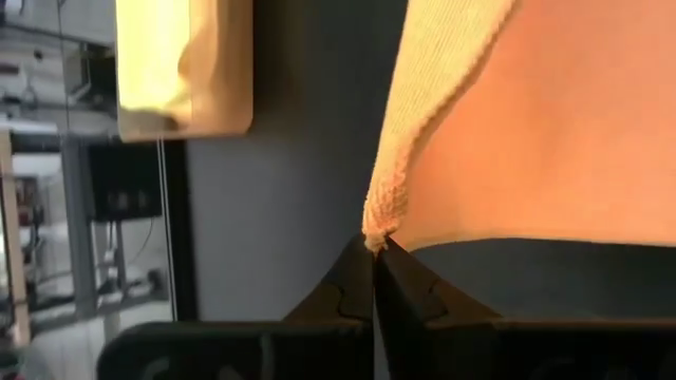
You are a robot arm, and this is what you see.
(1) The point at <224, 49> is how far from the camera? Measure in inches.
Solution: 12.3
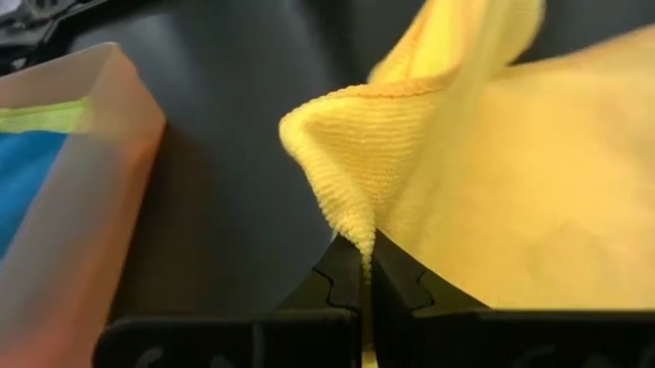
(2) The point at <169, 277> is how far from the camera? Measure in inches.
Solution: 8.0
